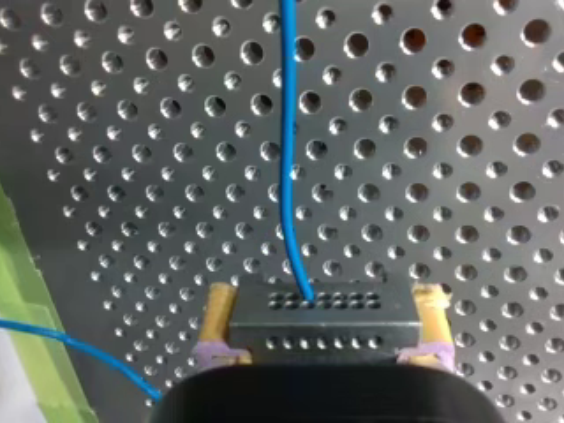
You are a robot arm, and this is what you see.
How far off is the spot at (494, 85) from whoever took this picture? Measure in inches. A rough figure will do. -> Depth: 7 inches.
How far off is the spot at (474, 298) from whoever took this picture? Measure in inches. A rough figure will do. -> Depth: 9 inches.
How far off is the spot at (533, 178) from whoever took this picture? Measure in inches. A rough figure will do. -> Depth: 8 inches.
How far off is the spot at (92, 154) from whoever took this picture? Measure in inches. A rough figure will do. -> Depth: 10 inches.
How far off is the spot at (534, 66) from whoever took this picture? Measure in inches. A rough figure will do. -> Depth: 7 inches.
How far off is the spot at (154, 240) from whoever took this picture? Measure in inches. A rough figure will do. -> Depth: 10 inches.
